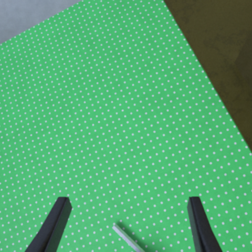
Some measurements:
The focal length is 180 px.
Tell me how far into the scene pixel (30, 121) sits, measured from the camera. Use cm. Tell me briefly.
29.8 centimetres.
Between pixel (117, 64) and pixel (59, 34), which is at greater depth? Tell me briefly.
Farther: pixel (59, 34)
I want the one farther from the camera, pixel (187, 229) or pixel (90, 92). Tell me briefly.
Pixel (90, 92) sits farther back.
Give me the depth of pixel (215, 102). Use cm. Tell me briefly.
It's roughly 22.3 centimetres from the lens.
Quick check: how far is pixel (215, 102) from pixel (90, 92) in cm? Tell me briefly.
It's about 17.4 centimetres.
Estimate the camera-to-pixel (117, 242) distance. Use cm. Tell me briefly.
22.7 centimetres or so.
